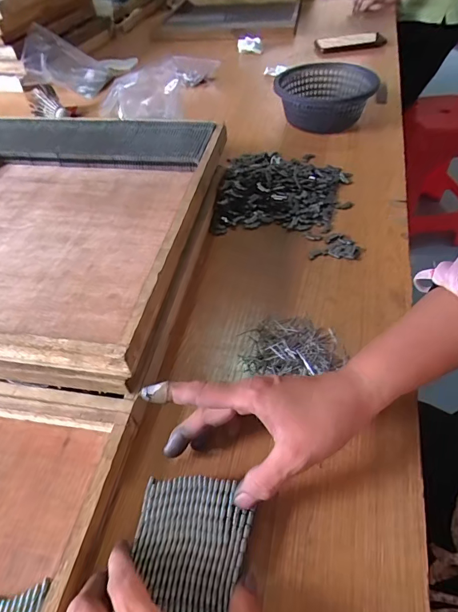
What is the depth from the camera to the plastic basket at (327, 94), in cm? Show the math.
Edge pixels: (273, 88), (379, 88)
Actual span across the line of sight ≈ 18.2 cm
Apparent span = 379 - 273 = 106 px
Focal length ≈ 400 px
Distance = focal length × actual span / apparent span = 400 × 18.2 / 106 = 68.7 cm
